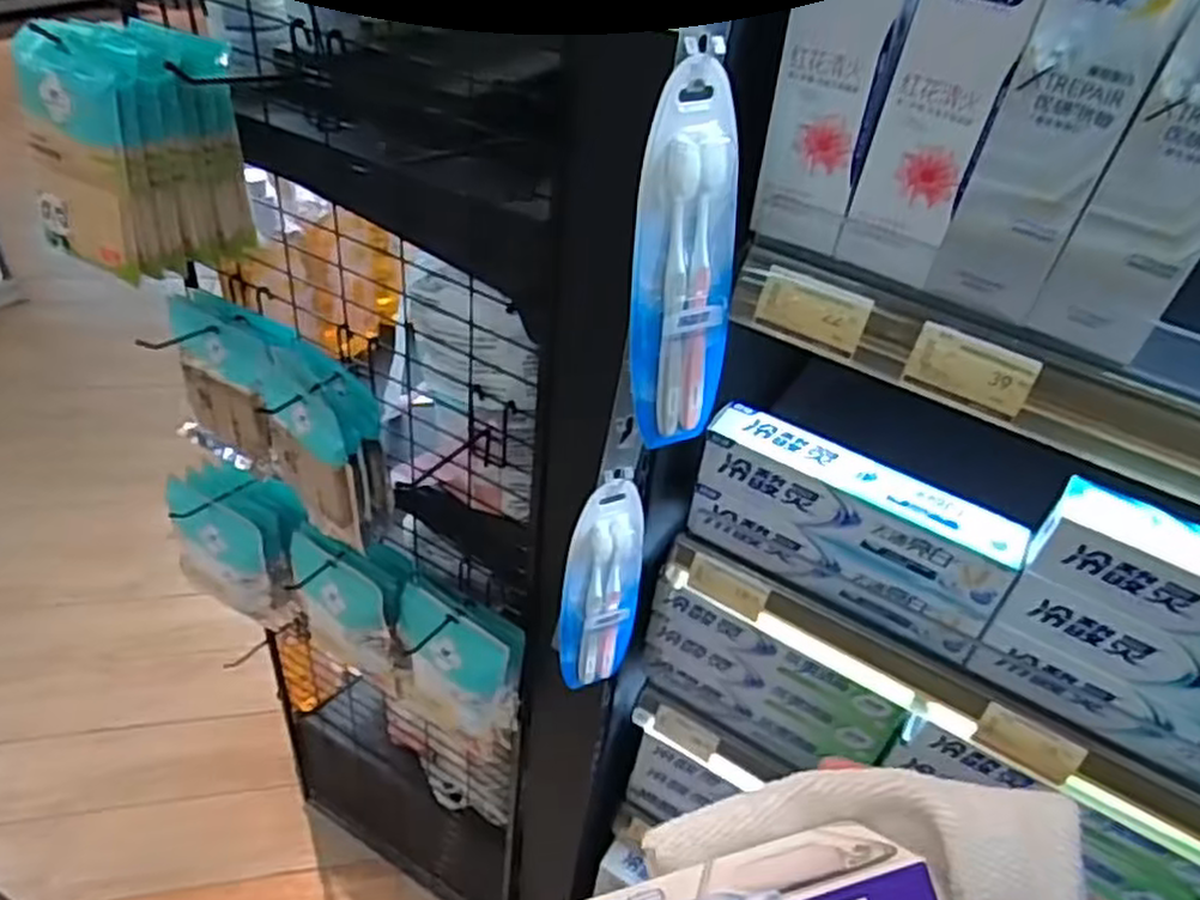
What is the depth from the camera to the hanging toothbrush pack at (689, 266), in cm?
48.8
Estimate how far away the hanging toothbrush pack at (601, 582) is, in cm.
68.2
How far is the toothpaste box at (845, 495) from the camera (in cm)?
60.4
